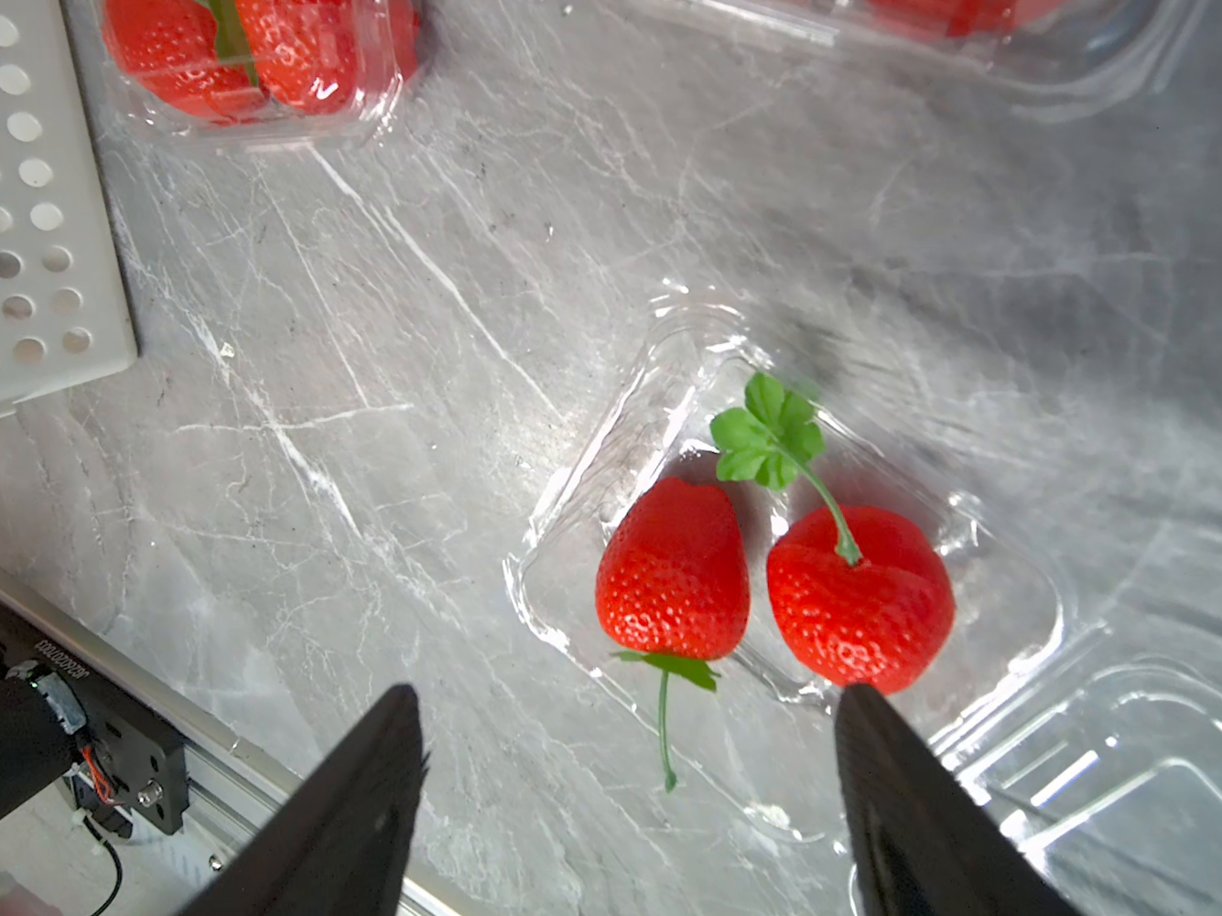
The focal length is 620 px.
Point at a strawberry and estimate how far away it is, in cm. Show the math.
Pixel: (669, 592)
Edge pixels: (596, 595), (727, 655)
Size in pixels = √((727 − 596)² + (655 − 595)²) = 144 px
Actual size ≈ 3.5 cm
Distance from the camera = focal length × actual size ÷ size in pixels = 620 × 3.5 ÷ 144 = 15.1 cm
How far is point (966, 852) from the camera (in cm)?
6.3
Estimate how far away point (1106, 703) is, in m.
0.145
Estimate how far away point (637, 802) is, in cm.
21.3
